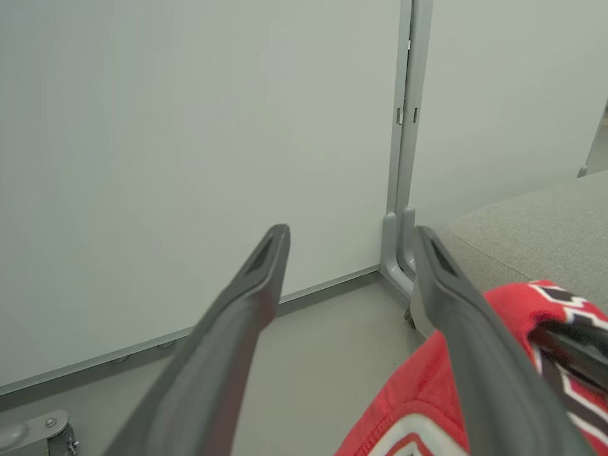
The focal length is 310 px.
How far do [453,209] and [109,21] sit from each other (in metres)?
0.879

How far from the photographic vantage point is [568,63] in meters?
0.822

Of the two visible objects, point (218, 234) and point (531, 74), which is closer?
point (218, 234)

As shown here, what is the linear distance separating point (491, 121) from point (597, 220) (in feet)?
1.478

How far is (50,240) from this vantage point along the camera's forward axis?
519 mm

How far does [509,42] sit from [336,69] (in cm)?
50.3

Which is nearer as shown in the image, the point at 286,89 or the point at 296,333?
the point at 286,89

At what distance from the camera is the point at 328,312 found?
2.653ft

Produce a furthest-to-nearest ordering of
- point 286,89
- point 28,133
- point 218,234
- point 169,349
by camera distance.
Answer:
1. point 169,349
2. point 218,234
3. point 286,89
4. point 28,133

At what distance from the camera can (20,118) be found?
17.29 inches

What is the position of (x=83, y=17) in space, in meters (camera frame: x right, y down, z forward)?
(-0.289, -0.276, 0.415)

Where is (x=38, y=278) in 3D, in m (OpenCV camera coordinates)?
(-0.424, 0.081, 0.534)

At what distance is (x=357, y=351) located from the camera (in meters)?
0.697

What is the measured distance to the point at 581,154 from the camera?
106.2 cm

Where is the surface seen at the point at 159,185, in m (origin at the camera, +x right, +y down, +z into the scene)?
(-0.239, -0.071, 0.547)

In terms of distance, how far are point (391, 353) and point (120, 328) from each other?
553 mm

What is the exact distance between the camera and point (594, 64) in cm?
87.3

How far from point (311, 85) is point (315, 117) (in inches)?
2.30

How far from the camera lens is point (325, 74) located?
0.574 m

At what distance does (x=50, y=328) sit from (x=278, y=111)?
55.0 centimetres

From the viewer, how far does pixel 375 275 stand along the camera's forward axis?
92.5 cm

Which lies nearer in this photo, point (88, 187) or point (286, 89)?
point (88, 187)

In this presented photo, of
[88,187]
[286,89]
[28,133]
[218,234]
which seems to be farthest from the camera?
[218,234]
